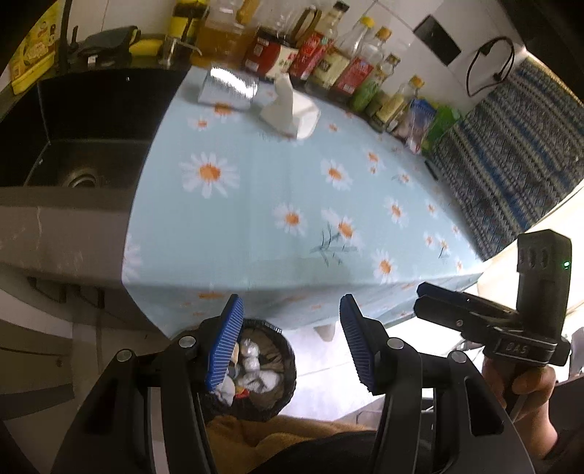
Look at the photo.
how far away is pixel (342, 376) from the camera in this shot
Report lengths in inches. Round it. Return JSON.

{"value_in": 43}

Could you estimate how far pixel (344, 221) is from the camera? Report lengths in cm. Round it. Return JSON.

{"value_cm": 29}

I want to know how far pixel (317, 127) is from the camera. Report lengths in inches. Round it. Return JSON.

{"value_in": 15}

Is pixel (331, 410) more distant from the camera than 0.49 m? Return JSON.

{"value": true}

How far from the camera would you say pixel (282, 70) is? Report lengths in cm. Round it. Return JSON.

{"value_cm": 37}

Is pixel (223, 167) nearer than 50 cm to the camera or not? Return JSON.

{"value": true}

